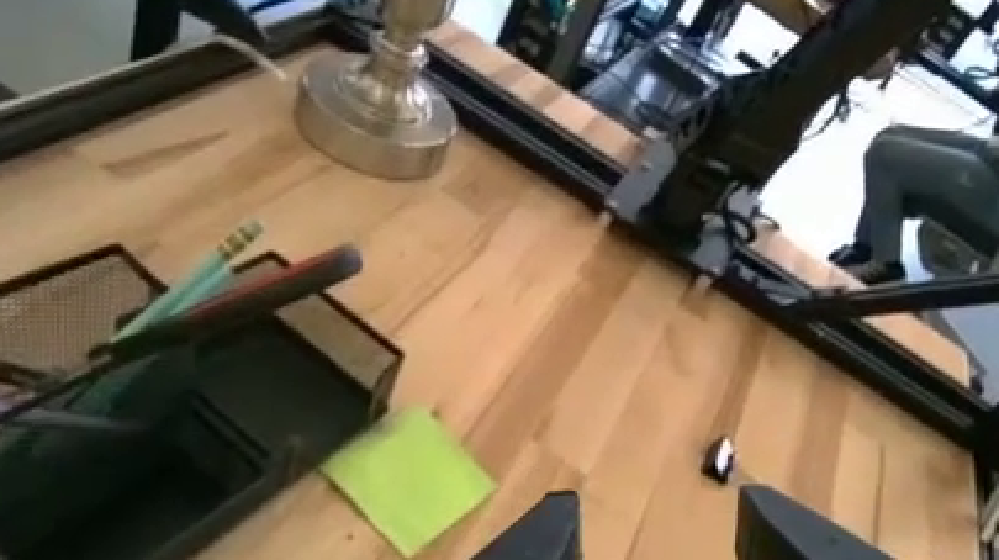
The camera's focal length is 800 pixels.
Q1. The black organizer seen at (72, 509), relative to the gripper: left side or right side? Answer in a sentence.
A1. With respect to the fingers, the black organizer seen at (72, 509) is located on the left.

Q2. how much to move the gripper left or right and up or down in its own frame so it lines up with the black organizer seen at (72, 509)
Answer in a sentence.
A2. The sideways and vertical offset from the gripper's axis to the black organizer seen at (72, 509) is 24.4 centimetres left and 11.7 centimetres down.

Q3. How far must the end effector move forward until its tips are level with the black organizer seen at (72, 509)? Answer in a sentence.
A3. The axial distance from the jaws to the black organizer seen at (72, 509) is 21.9 centimetres.

